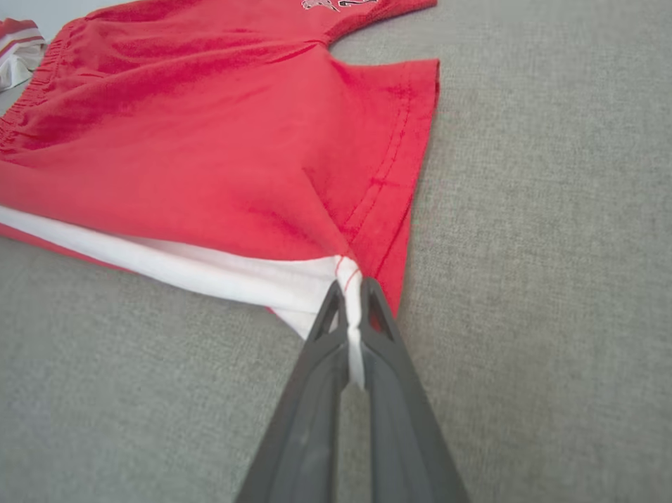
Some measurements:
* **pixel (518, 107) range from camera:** 15.1 centimeters
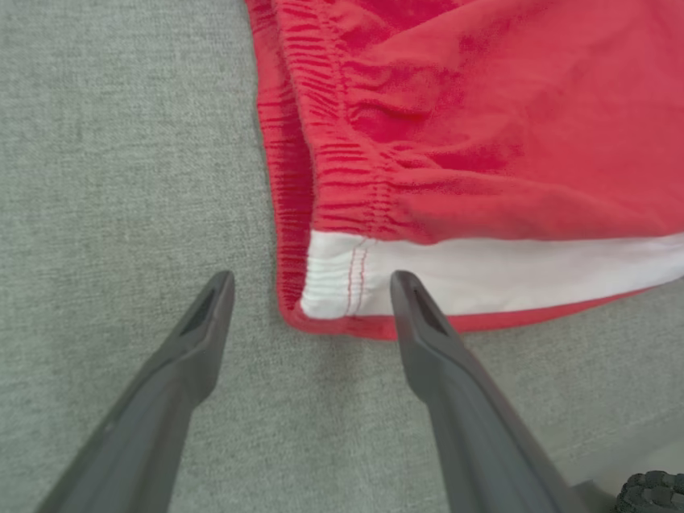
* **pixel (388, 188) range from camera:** 10.0 centimeters
